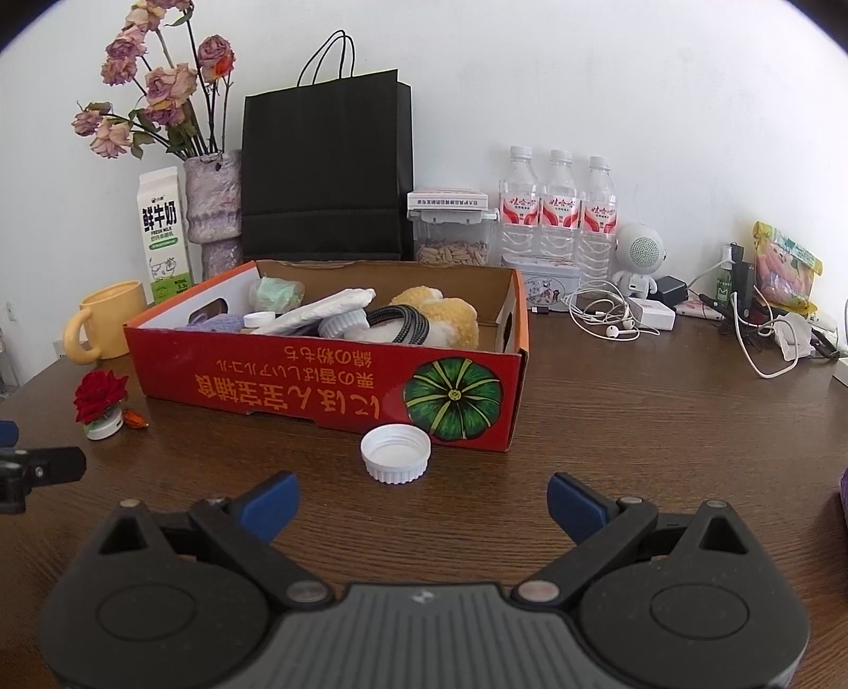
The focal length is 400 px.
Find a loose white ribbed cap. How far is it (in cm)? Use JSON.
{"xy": [395, 453], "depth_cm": 22.8}
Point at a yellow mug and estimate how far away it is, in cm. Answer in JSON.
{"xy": [106, 318], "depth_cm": 35.6}
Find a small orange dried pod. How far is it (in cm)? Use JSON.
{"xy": [135, 419], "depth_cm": 25.7}
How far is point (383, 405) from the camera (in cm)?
24.8
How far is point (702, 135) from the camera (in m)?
0.444
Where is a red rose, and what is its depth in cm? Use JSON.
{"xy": [100, 395], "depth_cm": 23.8}
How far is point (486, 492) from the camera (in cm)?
22.1
